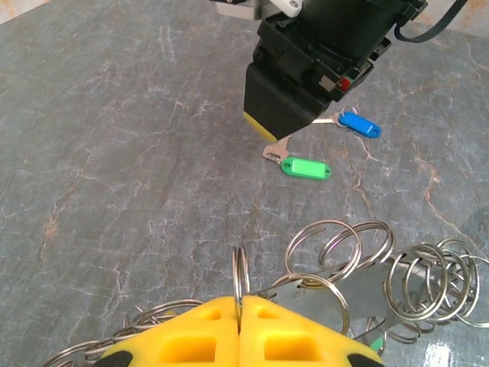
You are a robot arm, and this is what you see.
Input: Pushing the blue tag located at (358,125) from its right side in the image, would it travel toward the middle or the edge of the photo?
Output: the middle
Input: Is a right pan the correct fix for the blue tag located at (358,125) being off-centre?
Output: yes
